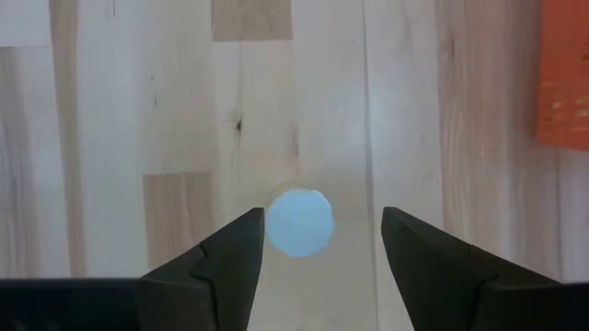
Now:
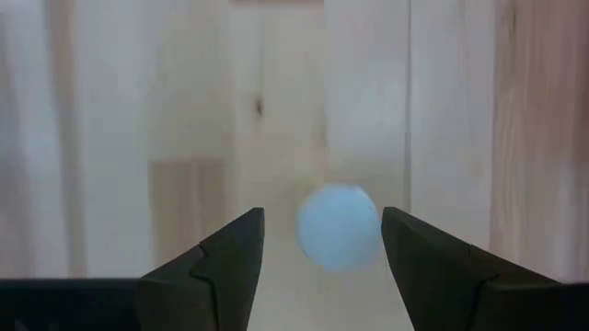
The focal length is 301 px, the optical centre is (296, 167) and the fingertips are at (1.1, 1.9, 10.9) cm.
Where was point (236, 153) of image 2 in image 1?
[219, 165]
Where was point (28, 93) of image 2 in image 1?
[36, 117]
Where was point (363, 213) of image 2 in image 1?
[322, 213]
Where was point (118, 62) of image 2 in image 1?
[116, 89]
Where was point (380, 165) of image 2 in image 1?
[345, 173]
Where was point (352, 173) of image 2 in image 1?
[321, 181]
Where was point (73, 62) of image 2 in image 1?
[76, 89]
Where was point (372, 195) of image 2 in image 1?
[330, 197]
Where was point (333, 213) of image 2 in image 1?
[297, 210]
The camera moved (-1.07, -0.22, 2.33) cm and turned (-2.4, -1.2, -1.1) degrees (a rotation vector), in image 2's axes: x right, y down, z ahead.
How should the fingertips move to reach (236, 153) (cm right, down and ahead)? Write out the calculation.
Match in image 1: (219, 165)
Lens distortion: small
Corrected for the turn = (219, 165) rotated by (2.4, 1.2, 1.1) degrees = (226, 151)
Parallax in x = 226 - 236 = -10 px
Pixels from centre = 226 - 296 = -70 px
Depth = (focal length * move right - pixels from centre * move ahead) / parallax = (301 * (-1.07) - (-70) * 2.33) / (-10) = (-322.07 - (-163.1)) / (-10) = -158.97 / (-10) = 15.9 cm
Right of the camera = (x - centre x) * depth / focal length = (236 - 296) * 15.9 / 301 = -3.2 cm
Down from the camera = (y - centre y) * depth / focal length = (153 - 167) * 15.9 / 301 = -0.7 cm
Offset = (right, down, depth) - fingertips = (-3.2, -0.7, 15.9) - (1.1, 1.9, 10.9) = (-4.3, -2.6, 5.0) cm
If I closed now, would that point be between the fingertips? no
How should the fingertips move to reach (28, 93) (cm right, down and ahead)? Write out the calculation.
Match in image 1: (36, 117)
Lens distortion: small
Corrected for the turn = (36, 117) rotated by (2.4, 1.2, 1.1) degrees = (46, 100)
Parallax in x = 46 - 28 = 18 px
Pixels from centre = 46 - 296 = -250 px
Depth = (focal length * move right - pixels from centre * move ahead) / parallax = (301 * (-1.07) - (-250) * 2.33) / 18 = (-322.07 - (-582.5)) / 18 = 260.43 / 18 = 14.5 cm
Right of the camera ~ -13.1 cm
Down from the camera ~ -3.6 cm
Offset = (right, down, depth) - fingertips = (-13.1, -3.6, 14.5) - (1.1, 1.9, 10.9) = (-14.2, -5.5, 3.6) cm
If I closed now, would that point be between the fingertips? no
